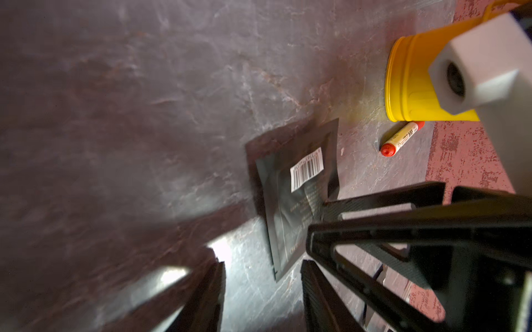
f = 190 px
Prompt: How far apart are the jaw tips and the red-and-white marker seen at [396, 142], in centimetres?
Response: Approx. 22.2 cm.

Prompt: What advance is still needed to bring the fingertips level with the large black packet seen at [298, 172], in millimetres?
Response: Approx. 48 mm.

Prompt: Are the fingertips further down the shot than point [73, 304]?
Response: No.

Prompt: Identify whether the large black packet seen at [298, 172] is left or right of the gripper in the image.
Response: Right.

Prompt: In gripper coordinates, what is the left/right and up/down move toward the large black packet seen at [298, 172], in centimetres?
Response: Right: 2.3 cm, then up: 2.7 cm.

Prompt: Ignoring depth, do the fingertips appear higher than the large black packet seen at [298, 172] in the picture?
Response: No.

